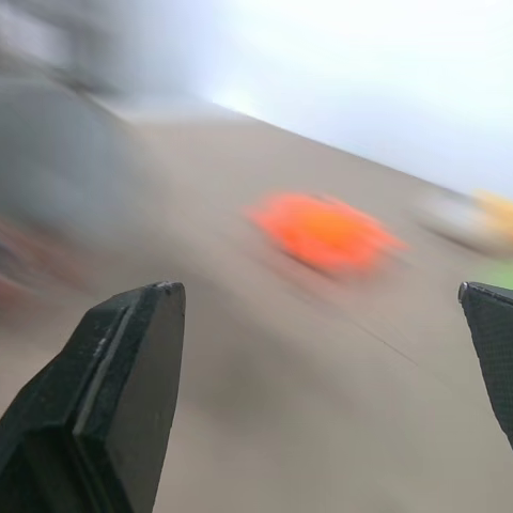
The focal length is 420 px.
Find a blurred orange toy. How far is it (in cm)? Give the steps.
Location: (325, 233)
Edge pixels: (308, 265), (340, 202)
Size in pixels = sqrt((340 - 308)^2 + (265 - 202)^2) = 71 px
Real size ≈ 6.2 cm
Depth = focal length * real size / size in pixels = 420 * 6.2 / 71 = 36.7 cm
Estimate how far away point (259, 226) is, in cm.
40.8
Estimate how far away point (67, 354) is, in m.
0.06
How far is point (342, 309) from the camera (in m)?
0.31
